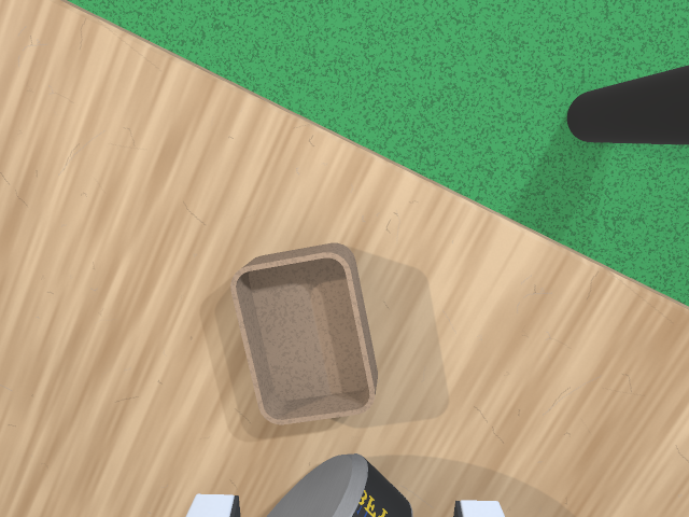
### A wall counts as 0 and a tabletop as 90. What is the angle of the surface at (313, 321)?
90°

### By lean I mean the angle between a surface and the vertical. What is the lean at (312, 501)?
0°

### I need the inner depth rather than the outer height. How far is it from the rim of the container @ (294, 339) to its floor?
0.02 meters

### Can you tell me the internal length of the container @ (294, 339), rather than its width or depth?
0.07 meters

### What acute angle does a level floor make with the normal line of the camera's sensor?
77°

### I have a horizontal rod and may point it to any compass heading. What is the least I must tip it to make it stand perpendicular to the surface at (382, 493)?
3°

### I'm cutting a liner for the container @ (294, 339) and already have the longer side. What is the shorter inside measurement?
0.05 meters

